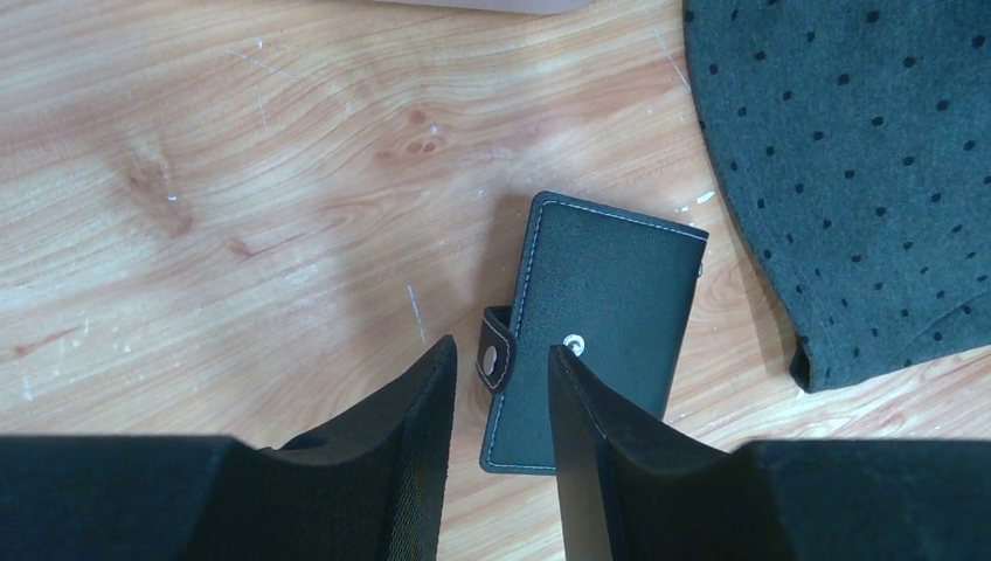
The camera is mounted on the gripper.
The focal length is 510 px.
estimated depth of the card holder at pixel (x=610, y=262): 0.18 meters
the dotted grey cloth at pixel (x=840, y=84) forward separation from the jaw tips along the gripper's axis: 0.12 meters
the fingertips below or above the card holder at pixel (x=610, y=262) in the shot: below
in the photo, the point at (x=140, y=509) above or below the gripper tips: below
